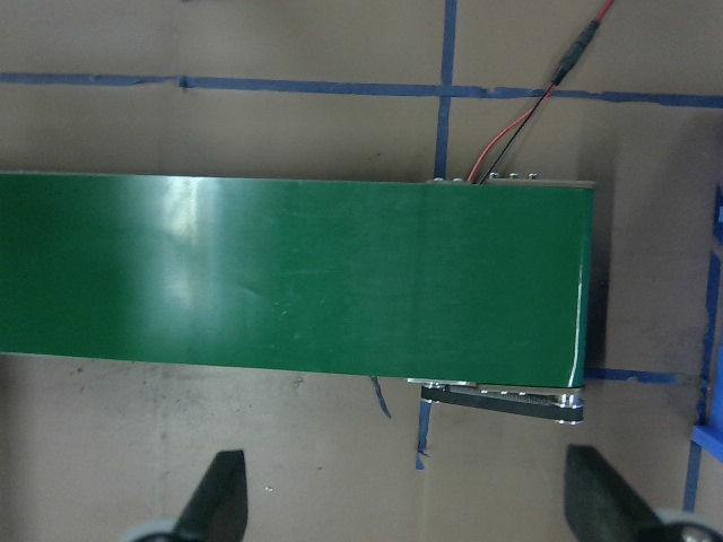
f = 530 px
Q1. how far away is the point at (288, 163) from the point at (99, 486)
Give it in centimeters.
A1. approximately 36.2 centimeters

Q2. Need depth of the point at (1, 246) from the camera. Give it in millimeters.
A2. approximately 428 millimeters

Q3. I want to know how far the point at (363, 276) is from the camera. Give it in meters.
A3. approximately 0.404 meters

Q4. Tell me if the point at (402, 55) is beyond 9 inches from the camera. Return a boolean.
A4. true

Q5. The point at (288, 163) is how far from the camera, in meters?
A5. approximately 0.471 meters

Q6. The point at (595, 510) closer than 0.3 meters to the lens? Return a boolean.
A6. true

